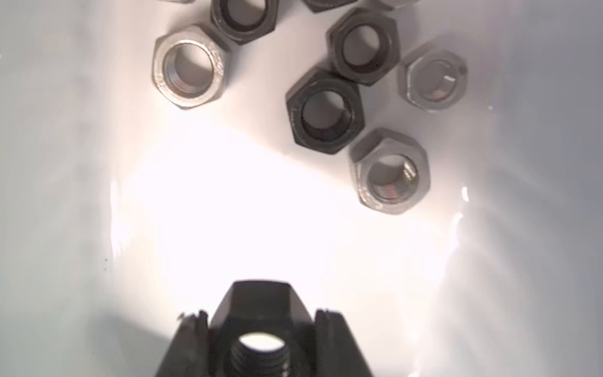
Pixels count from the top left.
### With pixel (11, 264) as zero, what's the depth of pixel (493, 299)?
58 mm

### With pixel (171, 353) as zero, what's the depth of pixel (44, 369)?
45 mm

### With pixel (219, 23) as zero, what's the depth of pixel (268, 163)?
28 mm

### How far does pixel (75, 37) lie from the point of view of this shot?
112 mm

